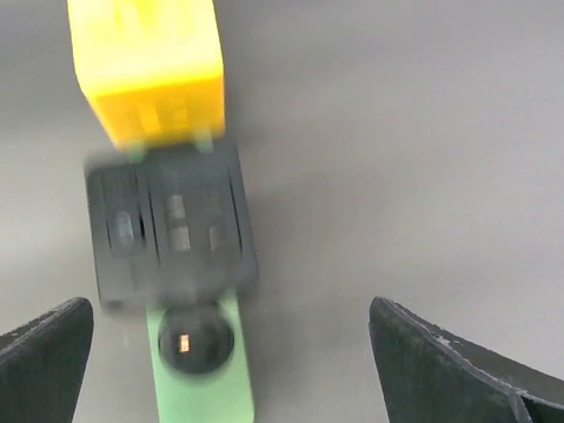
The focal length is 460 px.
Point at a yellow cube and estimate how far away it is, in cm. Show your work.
Position in the image: (146, 48)
Edge pixels: (73, 57), (218, 40)
Size in the image = √((218 − 73)² + (57 − 40)²) = 146 px
Physical size ≈ 5.9 cm
Distance = focal length × physical size ÷ size in the image = 460 × 5.9 ÷ 146 = 18.6 cm
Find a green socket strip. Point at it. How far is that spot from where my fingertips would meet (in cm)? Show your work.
Where the fingertips would meet: pixel (230, 309), depth ≈ 14.9 cm
Green socket strip: pixel (207, 412), depth ≈ 22.8 cm
Forward = object depth − fingertip depth = 22.8 − 14.9 = 7.9 cm
Right of the fingertips ≈ -1.3 cm
Down from the fingertips ≈ 6.2 cm
Total distance = √(forward² + right² + down²) = √(7.9² + (-1.3)² + 6.2²) = 10.1 cm
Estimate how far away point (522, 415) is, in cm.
7.1
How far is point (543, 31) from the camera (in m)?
0.288
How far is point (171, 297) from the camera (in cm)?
16.6
